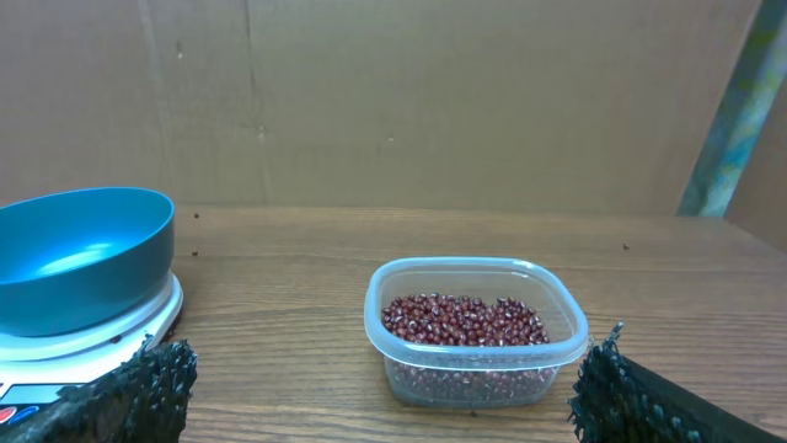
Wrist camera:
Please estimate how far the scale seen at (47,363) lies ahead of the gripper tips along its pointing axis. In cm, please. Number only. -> 15.1
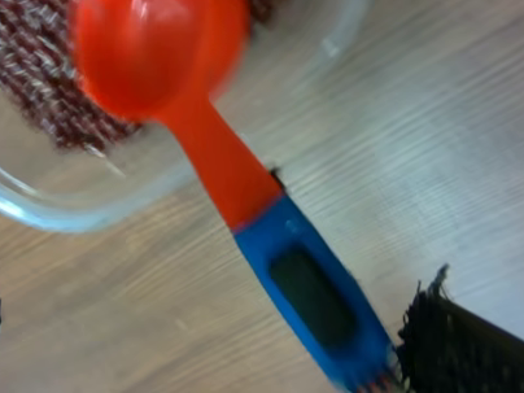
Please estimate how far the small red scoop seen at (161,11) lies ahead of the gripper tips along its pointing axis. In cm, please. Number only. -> 6.6
